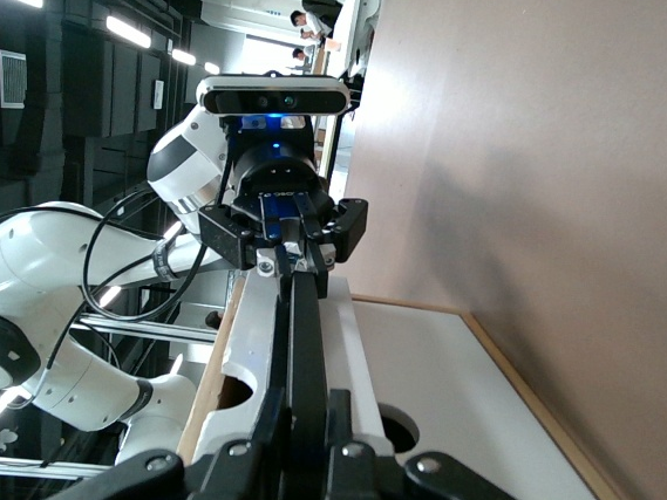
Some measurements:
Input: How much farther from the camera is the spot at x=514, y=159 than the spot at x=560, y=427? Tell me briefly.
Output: Estimated 11.9 cm.
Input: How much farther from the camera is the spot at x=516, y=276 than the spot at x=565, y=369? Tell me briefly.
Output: Estimated 7.1 cm.
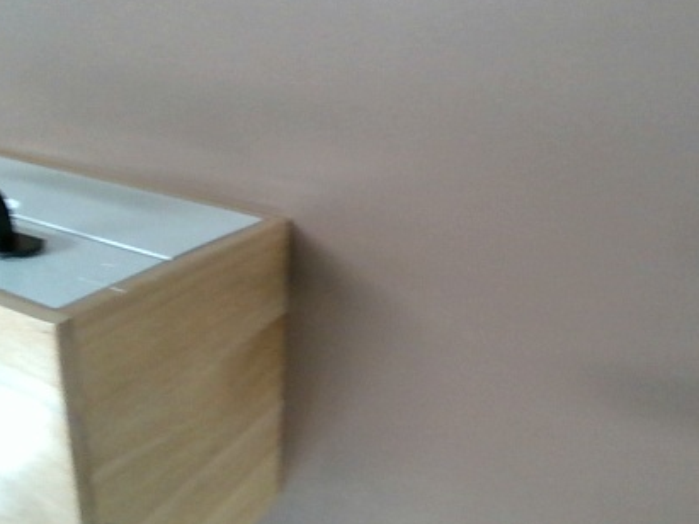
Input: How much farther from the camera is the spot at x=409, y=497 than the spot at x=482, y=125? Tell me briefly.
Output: Estimated 10.6 cm.
